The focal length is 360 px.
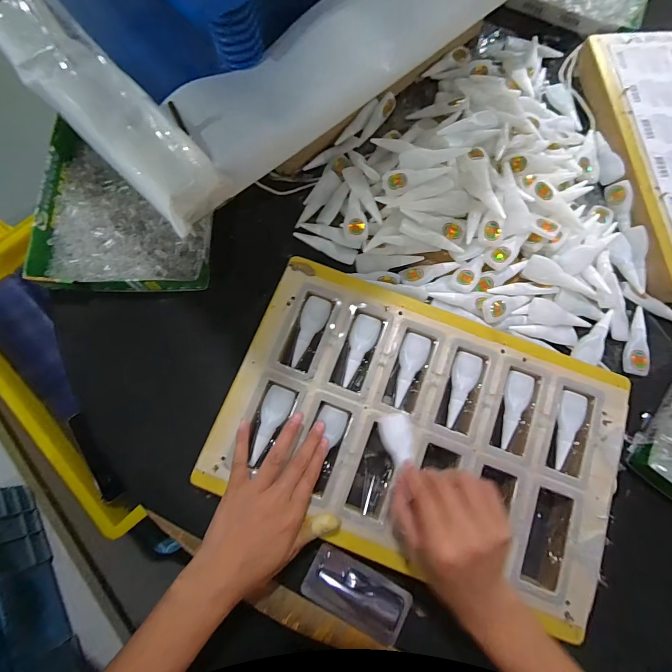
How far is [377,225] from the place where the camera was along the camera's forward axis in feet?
1.57

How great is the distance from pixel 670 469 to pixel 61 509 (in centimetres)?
87.8

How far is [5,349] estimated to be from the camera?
2.159ft

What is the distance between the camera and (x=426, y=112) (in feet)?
1.75

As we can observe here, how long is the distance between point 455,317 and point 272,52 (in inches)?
13.01

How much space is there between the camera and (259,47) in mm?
339

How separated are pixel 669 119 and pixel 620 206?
0.15 m

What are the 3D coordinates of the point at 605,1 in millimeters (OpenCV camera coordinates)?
(439, -546, 595)

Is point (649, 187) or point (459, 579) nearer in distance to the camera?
point (459, 579)

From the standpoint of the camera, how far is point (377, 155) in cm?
50.3

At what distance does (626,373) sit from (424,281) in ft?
0.88

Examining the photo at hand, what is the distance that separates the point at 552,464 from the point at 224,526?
34.0 centimetres

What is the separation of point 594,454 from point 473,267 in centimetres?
24.8

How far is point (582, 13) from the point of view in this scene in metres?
0.58

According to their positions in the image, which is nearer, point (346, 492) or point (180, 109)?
point (180, 109)

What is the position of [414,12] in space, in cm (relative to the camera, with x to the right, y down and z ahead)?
(7.8, -32.4, 36.5)

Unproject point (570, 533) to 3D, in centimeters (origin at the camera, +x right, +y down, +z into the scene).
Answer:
(24.1, 20.3, 37.5)

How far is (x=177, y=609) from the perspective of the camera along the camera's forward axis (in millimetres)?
296

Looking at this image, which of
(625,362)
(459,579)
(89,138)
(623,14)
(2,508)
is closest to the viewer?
(459,579)

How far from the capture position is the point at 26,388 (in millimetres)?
654

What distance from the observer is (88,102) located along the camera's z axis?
1.084 feet

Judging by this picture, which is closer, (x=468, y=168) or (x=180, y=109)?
(x=180, y=109)

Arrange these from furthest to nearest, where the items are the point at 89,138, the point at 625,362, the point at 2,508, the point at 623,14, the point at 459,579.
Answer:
the point at 623,14
the point at 2,508
the point at 625,362
the point at 89,138
the point at 459,579
